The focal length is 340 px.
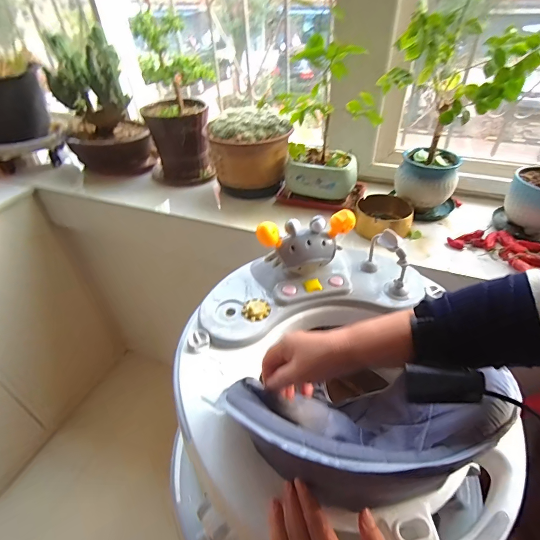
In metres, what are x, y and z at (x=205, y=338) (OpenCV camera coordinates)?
(-0.103, 0.110, 0.549)

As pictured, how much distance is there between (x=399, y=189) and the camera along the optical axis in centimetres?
90.2

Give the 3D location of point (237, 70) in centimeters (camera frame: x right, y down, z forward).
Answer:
(-11.2, -68.8, 118.4)

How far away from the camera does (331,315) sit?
22.99 inches

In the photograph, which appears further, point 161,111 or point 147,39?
point 161,111

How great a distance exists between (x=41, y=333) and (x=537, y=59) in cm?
171.3

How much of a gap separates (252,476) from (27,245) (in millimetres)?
1204

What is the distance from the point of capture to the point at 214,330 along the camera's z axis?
55.9 cm

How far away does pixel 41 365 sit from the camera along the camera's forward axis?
4.597ft

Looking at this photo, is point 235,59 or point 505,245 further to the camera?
point 235,59

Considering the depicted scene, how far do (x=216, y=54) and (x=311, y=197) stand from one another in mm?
644

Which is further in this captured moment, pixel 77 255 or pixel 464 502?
pixel 77 255

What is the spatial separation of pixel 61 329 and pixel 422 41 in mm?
1583

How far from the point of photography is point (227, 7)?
42.77 inches

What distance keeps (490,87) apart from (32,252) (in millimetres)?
1437

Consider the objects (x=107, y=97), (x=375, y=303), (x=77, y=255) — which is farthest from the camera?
(x=77, y=255)

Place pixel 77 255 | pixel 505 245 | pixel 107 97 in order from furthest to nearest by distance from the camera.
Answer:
pixel 77 255 > pixel 107 97 > pixel 505 245

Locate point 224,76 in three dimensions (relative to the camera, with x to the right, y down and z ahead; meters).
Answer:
(-0.160, -0.681, 1.206)

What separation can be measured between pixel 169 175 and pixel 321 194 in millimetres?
533

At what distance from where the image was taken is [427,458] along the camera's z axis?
0.991 ft

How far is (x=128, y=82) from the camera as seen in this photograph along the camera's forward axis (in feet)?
4.19

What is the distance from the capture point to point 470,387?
0.33 metres

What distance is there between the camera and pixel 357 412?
626 millimetres
